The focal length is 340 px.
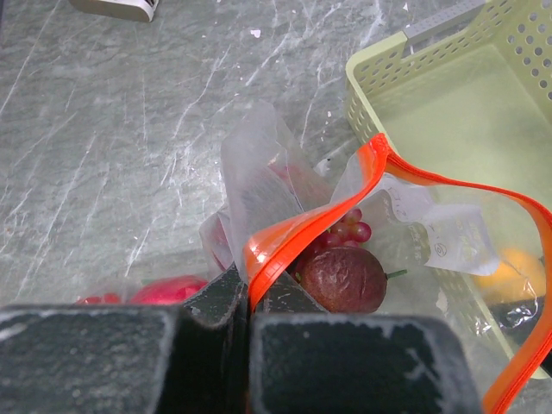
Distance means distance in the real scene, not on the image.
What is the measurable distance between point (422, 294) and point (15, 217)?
1.470 feet

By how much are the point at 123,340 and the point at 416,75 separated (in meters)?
0.414

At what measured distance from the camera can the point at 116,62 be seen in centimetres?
40.5

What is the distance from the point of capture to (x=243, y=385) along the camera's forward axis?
70 millimetres

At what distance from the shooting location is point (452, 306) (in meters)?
0.328

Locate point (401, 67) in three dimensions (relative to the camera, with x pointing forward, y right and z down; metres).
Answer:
(0.337, 0.127, -0.142)

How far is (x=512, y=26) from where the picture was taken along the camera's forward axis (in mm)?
347

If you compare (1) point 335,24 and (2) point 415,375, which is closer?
(2) point 415,375

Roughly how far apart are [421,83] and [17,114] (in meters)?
0.473

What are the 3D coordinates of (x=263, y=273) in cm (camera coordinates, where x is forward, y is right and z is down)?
(10.0, -0.3, 1.9)

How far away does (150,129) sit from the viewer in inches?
15.19

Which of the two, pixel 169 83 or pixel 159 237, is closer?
pixel 159 237

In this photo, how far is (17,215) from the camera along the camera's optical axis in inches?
14.81

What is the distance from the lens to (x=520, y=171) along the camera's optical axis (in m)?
0.351

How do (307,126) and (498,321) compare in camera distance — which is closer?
(498,321)

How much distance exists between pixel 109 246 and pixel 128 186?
0.068m

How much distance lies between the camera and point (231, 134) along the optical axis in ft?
1.225

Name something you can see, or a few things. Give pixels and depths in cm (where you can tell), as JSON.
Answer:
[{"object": "clear zip-top bag", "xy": [259, 164]}, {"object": "pink-red fruit", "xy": [168, 289], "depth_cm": 27.6}, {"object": "dark round fruit", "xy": [343, 279], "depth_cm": 23.7}]
